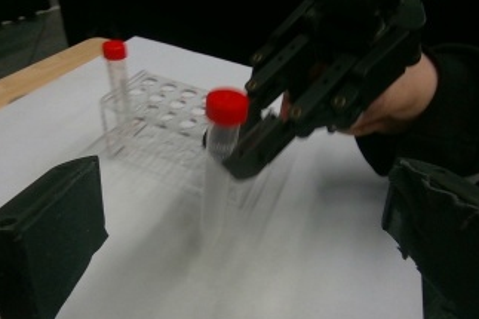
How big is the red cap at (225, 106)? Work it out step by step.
Actual size ≈ 2.0 cm
Endpoints: (206, 106), (248, 106)
Apparent size = 248 - 206 = 42 px
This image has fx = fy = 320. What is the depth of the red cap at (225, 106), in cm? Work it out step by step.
Depth = focal length · actual size / apparent size = 320 · 2.0 / 42 = 15.2 cm
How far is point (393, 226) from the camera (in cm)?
8.0
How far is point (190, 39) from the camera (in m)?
1.125
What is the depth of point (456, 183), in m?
0.069
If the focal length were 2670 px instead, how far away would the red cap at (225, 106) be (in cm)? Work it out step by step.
Depth = focal length · actual size / apparent size = 2670 · 2.0 / 42 = 127.1 cm
